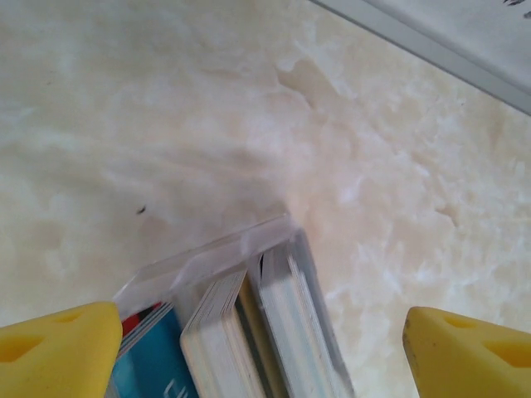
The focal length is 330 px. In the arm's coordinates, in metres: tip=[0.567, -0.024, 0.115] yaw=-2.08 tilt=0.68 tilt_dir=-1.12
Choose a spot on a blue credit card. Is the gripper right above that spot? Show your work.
Blue credit card: pixel (150, 369)
Going straight down, the gripper lands at: (218, 294)
Error right in the image ≈ -0.026 m
Error up in the image ≈ -0.025 m
Image right, in the arm's axes = (cos(yaw), sin(yaw)) = (cos(-2.08), sin(-2.08)) = (-0.487, -0.873)
Image up, in the arm's axes = (-sin(yaw), cos(yaw)) = (0.873, -0.487)
Move = error right * image right + error up * image up = -0.026 * (-0.487, -0.873) + (-0.025) * (0.873, -0.487) = (-0.009, 0.035) m
Goal = tip + move = (0.567, -0.024) + (-0.009, 0.035) = (0.558, 0.011) m
Distance to move = sqrt((-0.009)^2 + 0.035^2) = 0.036 m
Lined up (within 0.02 m)? 0.036 >= 0.02, so no
